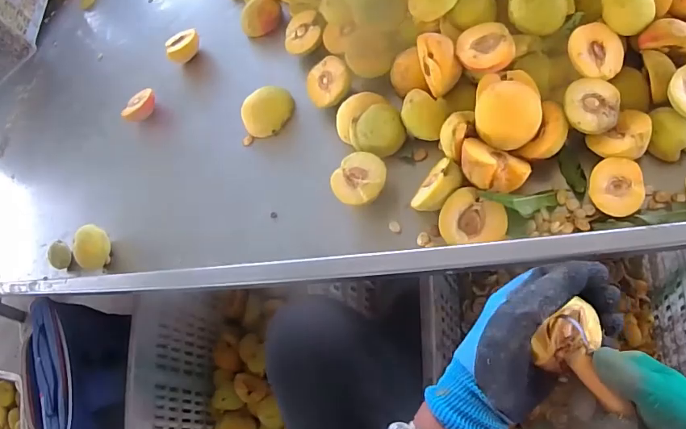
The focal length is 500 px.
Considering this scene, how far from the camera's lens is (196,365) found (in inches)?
34.30

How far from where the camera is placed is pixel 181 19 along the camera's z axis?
89.9cm

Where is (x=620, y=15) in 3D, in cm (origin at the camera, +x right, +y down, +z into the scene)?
(27.2, -21.3, 42.5)

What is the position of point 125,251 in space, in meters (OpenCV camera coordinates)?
(-0.319, 0.049, 0.669)

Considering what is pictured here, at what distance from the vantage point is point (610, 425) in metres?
0.283

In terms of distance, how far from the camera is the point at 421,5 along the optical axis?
50.7 cm

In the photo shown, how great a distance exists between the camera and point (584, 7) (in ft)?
1.544

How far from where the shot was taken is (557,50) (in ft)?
1.556

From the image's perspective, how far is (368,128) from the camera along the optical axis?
540mm

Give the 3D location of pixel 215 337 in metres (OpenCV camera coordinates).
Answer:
(-0.261, 0.233, 0.938)

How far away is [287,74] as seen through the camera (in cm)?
69.3

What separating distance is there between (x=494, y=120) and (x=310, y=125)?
25.5 centimetres

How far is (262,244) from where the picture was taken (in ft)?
1.903
